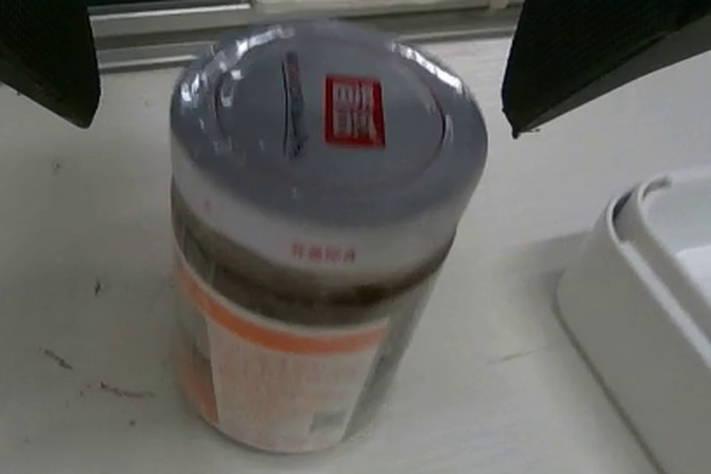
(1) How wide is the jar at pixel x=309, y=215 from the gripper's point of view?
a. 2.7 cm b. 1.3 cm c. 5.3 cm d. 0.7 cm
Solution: c
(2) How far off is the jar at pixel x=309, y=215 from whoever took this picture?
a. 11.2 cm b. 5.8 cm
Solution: a
